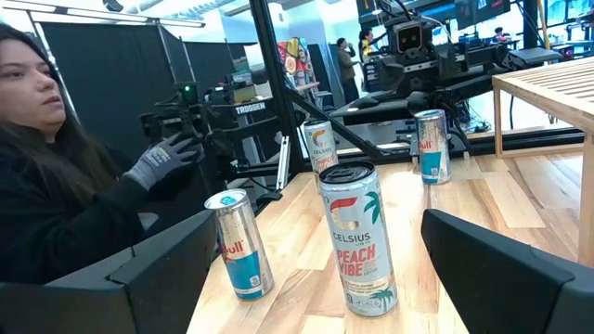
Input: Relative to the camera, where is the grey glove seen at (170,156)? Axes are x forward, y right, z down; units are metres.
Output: (0.630, -0.260, -0.024)
